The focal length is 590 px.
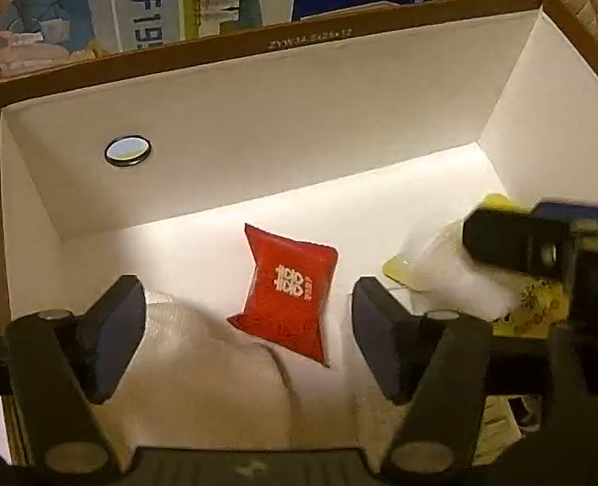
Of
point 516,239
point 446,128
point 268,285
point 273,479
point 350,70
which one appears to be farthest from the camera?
point 446,128

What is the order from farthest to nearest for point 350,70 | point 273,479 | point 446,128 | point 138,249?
1. point 446,128
2. point 138,249
3. point 350,70
4. point 273,479

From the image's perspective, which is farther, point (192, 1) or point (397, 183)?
point (397, 183)

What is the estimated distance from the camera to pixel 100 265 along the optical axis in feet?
0.900

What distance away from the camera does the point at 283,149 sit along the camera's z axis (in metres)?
0.271

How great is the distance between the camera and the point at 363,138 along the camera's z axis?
28.5cm

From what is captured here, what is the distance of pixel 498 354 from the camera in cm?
9.4

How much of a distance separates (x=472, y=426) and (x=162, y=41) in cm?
27.1

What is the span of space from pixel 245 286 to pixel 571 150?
16.9cm

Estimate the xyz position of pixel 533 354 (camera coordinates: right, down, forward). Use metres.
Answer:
(0.039, 0.020, 0.092)

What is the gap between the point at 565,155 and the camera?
26.6cm

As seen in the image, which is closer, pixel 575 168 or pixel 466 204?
pixel 575 168

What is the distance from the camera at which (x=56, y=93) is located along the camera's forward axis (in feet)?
0.629

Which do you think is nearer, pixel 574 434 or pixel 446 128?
pixel 574 434

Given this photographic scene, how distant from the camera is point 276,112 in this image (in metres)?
0.245

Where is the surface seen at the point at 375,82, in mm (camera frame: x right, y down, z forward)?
(34, -69, 250)

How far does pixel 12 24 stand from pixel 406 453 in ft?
0.904

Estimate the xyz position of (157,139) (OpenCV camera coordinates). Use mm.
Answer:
(-58, -42, 235)

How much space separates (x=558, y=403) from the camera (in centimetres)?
7.3

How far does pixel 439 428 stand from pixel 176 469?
0.107ft

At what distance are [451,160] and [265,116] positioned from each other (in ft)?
0.430

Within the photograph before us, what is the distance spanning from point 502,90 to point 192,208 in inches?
6.83

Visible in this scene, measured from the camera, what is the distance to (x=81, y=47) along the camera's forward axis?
0.281m
